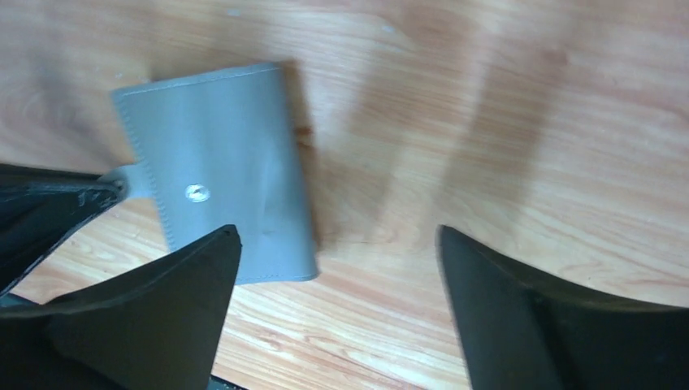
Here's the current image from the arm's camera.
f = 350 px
Prompt: Estimate how much forward motion is left before the fingertips draw even with the grey card holder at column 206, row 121. Reply in plain English.
Response: Approximately 3.9 cm.

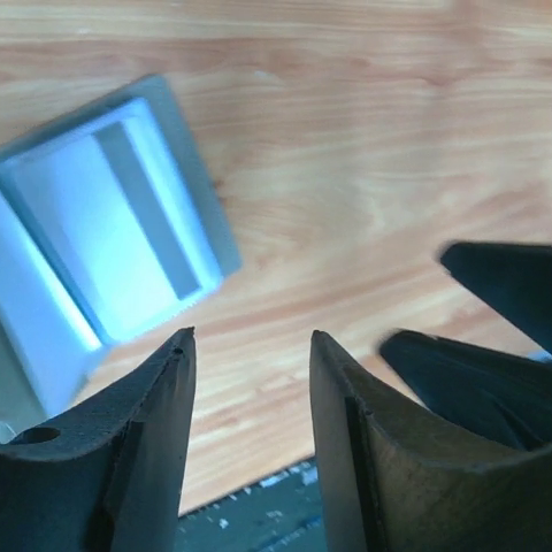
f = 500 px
Prompt: Estimate how much forward motion is left before the fingertips draw even with the grey card holder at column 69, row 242. Reply in plain English.
Response: Approximately 6.2 cm.

